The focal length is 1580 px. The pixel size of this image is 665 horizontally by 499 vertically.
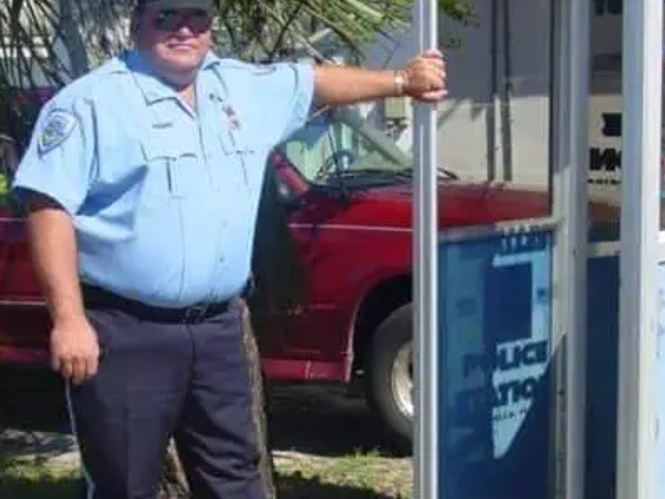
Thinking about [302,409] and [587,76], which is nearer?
[587,76]

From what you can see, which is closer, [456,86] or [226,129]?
[226,129]

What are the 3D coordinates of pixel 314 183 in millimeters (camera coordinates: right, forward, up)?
(-95, 8120, 339)

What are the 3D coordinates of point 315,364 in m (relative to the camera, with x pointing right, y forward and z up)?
(-0.09, 8.04, -0.58)

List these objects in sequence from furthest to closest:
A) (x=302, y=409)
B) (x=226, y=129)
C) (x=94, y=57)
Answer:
(x=302, y=409), (x=94, y=57), (x=226, y=129)

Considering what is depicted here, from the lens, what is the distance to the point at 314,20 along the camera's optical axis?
6.05m

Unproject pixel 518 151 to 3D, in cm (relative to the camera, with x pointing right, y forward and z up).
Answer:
(67, 571, 35)

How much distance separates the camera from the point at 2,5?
5.63 metres

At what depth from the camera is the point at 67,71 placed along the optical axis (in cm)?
567

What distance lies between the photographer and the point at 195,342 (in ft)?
15.1

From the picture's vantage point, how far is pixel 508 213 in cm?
569

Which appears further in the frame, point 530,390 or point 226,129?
point 530,390

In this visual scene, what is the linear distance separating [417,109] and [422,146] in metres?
0.13

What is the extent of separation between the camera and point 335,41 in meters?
6.66

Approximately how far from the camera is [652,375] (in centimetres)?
472

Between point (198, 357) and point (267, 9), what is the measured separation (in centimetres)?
168

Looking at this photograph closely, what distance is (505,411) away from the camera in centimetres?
565

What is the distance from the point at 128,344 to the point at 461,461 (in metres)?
1.50

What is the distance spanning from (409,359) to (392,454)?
0.49 meters

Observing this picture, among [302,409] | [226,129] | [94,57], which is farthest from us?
[302,409]

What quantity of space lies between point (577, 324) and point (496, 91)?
105 cm

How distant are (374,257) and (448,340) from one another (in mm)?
2495

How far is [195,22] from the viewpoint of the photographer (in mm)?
4525
